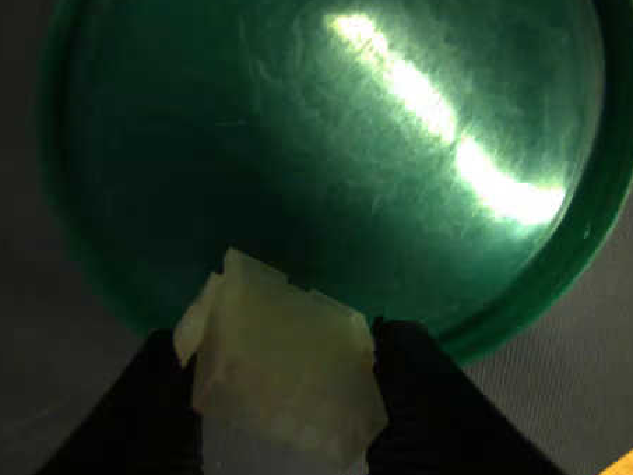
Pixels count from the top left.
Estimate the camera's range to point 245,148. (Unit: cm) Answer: 14.6 cm
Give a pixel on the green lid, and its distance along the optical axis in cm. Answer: 338,122, 14.6 cm
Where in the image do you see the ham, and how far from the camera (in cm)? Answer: no ham visible
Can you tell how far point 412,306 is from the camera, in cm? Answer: 16.1 cm
